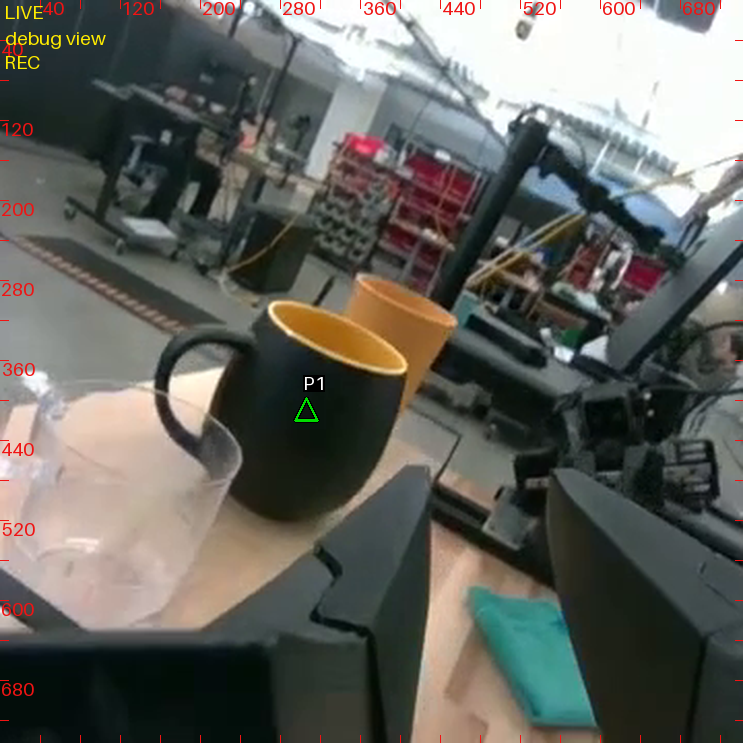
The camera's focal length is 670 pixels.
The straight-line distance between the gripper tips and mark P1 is 253 mm.
